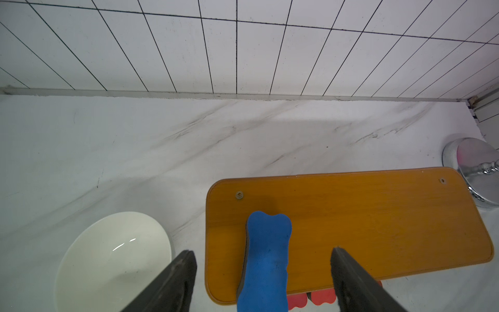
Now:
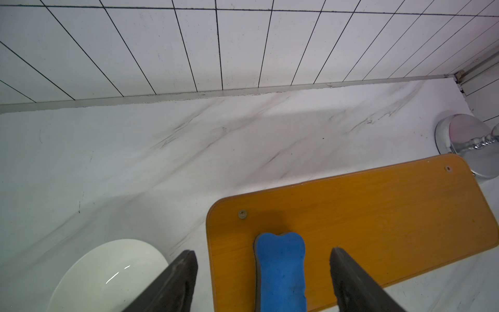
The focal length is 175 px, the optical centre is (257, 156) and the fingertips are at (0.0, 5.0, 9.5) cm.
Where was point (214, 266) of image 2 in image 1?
[209, 236]
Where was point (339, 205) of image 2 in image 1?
[330, 199]
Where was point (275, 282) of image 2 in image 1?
[261, 254]
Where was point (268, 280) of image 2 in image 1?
[254, 251]
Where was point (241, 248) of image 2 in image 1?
[234, 224]
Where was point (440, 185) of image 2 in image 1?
[433, 194]
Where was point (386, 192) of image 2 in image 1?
[378, 194]
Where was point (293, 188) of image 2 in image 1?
[288, 178]
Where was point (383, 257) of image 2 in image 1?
[368, 253]
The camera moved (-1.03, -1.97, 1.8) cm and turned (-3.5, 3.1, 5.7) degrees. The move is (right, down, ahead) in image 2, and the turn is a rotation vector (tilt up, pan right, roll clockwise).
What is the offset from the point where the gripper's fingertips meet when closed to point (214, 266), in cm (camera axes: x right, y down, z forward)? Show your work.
In image 1: (209, 236)
Lens distortion: small
Corrected for the turn = (209, 236) rotated by (3.5, -3.1, -5.7) degrees = (208, 229)
Parallax in y = 229 − 266 = -37 px
Pixels from centre = 229 − 156 = 73 px
Depth = (focal length × move down − pixels from centre × move ahead) ÷ parallax = (175 × (-1.97) − 73 × 1.8) ÷ (-37) = (-344.75 − 131.4) ÷ (-37) = -476.15 ÷ (-37) = 12.9 cm
Right of the camera ≈ -3.2 cm
Down from the camera ≈ 7.6 cm
From the fingertips = (right, down, depth) − fingertips = (-3.2, 7.6, 12.9) − (0.0, 5.0, 9.5) = (-3.2, 2.6, 3.4) cm
Between the fingers? no
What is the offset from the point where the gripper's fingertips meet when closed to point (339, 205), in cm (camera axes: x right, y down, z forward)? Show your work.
In image 1: (330, 199)
Lens distortion: small
Corrected for the turn = (330, 199) rotated by (3.5, -3.1, -5.7) degrees = (322, 180)
Parallax in y = 180 − 205 = -25 px
Pixels from centre = 180 − 156 = 24 px
Depth = (focal length × move down − pixels from centre × move ahead) ÷ parallax = (175 × (-1.97) − 24 × 1.8) ÷ (-25) = (-344.75 − 43.2) ÷ (-25) = -387.95 ÷ (-25) = 15.5 cm
Right of the camera ≈ 7.2 cm
Down from the camera ≈ 4.0 cm
From the fingertips = (right, down, depth) − fingertips = (7.2, 4.0, 15.5) − (0.0, 5.0, 9.5) = (7.2, -1.0, 6.0) cm
Between the fingers? no
